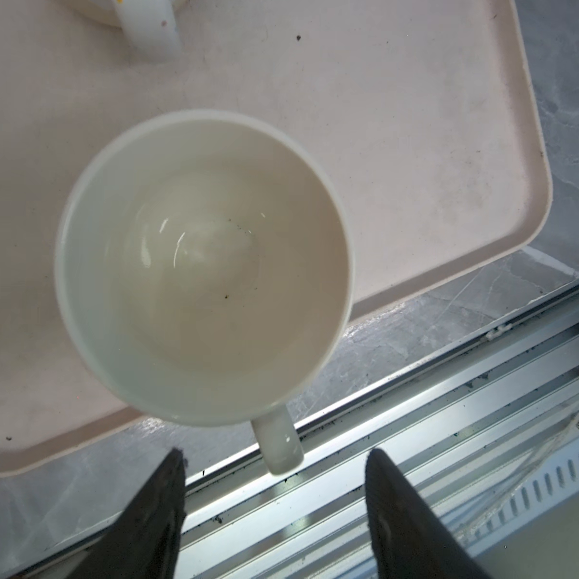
Relative to the gripper, the plain white cup seen at (203, 276) is on the left.
The axial distance from the jaws to the plain white cup seen at (203, 276) is 104 mm.
On the wrist cam picture, the plain white cup seen at (203, 276) is away from where the fingers aim, vertically, by 9 mm up.
